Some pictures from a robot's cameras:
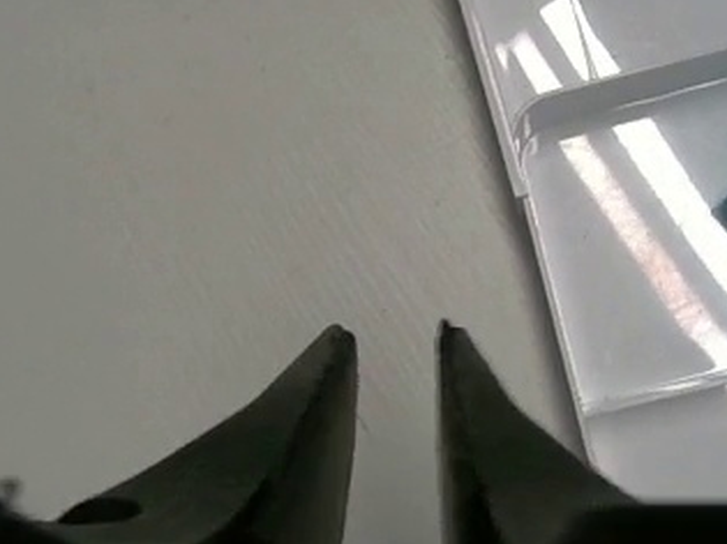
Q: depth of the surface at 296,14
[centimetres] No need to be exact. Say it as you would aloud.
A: Thirty-five centimetres.
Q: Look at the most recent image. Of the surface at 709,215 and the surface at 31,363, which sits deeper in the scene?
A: The surface at 31,363.
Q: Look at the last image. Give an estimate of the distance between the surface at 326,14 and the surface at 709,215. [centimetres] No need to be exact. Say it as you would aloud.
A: Sixteen centimetres.
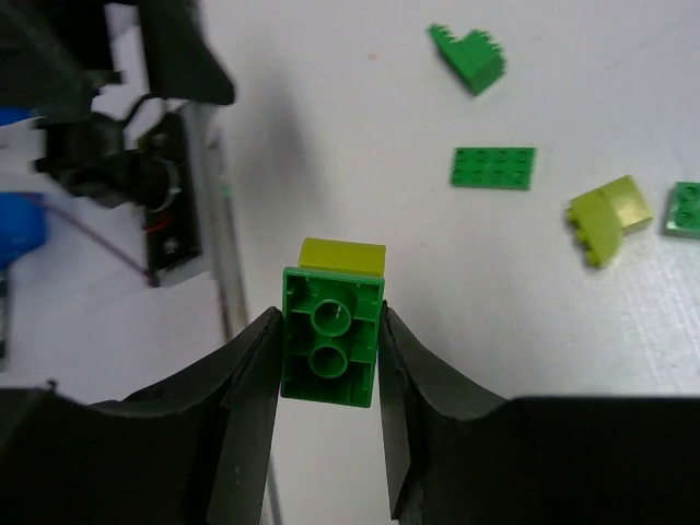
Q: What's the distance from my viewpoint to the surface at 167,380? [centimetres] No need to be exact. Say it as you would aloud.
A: Nine centimetres.
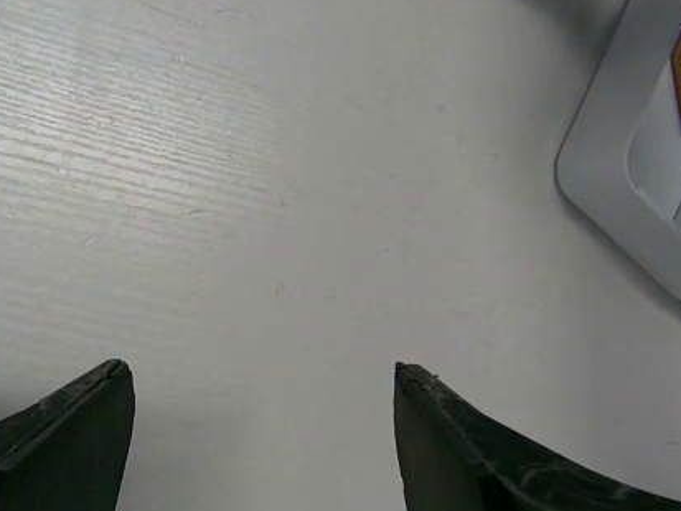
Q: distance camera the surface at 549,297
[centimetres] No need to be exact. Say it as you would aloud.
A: Thirty-seven centimetres.
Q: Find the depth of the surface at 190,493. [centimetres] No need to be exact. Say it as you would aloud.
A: Twenty-six centimetres.
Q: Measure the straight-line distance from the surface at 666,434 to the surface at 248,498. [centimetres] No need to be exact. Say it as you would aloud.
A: Twenty-nine centimetres.
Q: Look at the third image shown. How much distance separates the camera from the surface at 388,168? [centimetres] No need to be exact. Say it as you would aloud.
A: Thirty-one centimetres.
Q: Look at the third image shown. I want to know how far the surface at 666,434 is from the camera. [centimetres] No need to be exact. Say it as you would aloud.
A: Forty-two centimetres.
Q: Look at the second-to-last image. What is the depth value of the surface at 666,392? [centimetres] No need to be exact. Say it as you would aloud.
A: Twenty-seven centimetres.
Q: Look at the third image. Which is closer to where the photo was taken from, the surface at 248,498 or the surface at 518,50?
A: The surface at 248,498.
